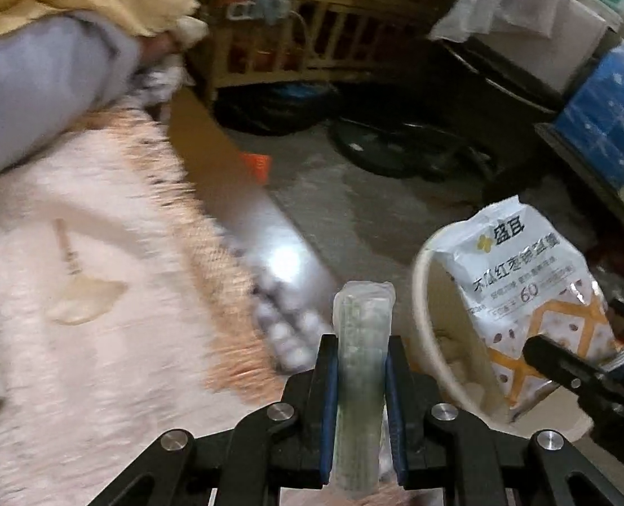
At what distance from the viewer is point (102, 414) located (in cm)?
16.9

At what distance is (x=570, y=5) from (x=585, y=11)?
0.055 m

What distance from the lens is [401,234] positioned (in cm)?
98.8

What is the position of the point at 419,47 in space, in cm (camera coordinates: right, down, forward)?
(37.6, -78.0, 109.6)

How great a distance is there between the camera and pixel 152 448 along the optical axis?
0.065 m

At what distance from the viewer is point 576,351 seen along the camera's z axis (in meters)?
0.144

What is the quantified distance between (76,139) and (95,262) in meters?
0.141

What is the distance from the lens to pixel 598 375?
11.5cm

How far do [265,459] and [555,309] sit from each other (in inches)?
6.92

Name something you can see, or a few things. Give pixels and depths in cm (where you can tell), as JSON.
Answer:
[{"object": "bin", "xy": [424, 325], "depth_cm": 26.2}, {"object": "pink blanket", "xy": [83, 291], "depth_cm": 21.7}, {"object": "bag", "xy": [529, 291], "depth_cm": 17.0}, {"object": "thin green-and-clear sachet", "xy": [362, 364]}, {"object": "wooden crib", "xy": [320, 9], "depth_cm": 83.2}, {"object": "floor", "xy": [313, 189], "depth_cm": 101.8}]

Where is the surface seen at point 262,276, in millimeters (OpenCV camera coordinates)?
(-34, 15, 235)

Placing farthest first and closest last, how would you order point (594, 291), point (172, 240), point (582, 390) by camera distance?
point (172, 240), point (594, 291), point (582, 390)

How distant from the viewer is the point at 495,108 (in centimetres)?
109.6

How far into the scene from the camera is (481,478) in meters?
0.050

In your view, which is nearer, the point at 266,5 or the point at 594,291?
the point at 594,291

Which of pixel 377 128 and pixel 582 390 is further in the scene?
pixel 377 128

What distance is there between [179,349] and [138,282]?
2.40 inches

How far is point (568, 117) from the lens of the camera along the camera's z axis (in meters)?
0.706
